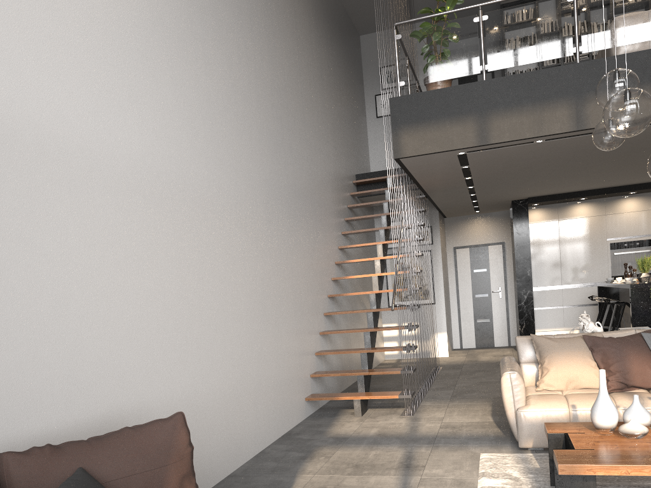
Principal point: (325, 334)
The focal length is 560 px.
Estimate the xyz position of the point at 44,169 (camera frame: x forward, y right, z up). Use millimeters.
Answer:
(2749, -1386, 813)

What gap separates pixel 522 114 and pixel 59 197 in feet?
13.9

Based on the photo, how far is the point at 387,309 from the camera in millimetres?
6753

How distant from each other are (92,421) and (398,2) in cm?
646

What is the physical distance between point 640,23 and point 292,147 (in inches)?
138

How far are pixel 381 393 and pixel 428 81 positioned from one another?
322 cm

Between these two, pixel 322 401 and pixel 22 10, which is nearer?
pixel 22 10

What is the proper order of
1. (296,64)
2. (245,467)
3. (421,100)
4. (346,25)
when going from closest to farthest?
(245,467), (421,100), (296,64), (346,25)

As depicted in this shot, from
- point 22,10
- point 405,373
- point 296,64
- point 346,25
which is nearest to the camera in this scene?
point 22,10

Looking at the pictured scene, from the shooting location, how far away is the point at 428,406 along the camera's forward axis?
618 centimetres

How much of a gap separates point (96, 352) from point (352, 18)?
28.2 ft

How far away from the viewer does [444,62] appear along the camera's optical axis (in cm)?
547

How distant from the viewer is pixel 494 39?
5320 millimetres

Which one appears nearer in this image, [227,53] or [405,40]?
[227,53]

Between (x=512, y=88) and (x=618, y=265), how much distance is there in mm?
5322

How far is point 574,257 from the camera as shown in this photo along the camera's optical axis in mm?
9552

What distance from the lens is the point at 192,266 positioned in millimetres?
4042

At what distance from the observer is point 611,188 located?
29.1 ft

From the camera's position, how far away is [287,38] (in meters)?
6.30

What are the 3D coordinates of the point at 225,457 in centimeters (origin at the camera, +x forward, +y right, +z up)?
(434, -78, -96)

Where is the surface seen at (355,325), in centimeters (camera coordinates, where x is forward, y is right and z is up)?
(849, 45, 14)

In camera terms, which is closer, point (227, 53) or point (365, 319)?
point (227, 53)

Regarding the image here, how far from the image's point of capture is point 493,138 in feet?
17.5
